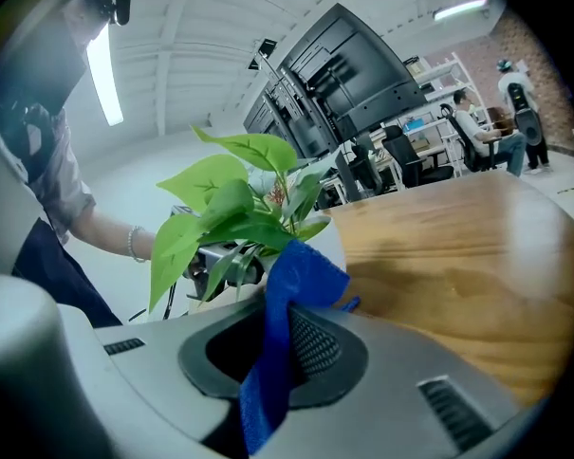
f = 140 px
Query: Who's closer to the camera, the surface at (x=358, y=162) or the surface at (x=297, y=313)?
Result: surface at (x=297, y=313)
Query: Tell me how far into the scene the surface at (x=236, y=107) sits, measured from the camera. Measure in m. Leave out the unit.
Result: 2.126
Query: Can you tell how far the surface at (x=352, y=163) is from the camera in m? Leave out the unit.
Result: 1.525
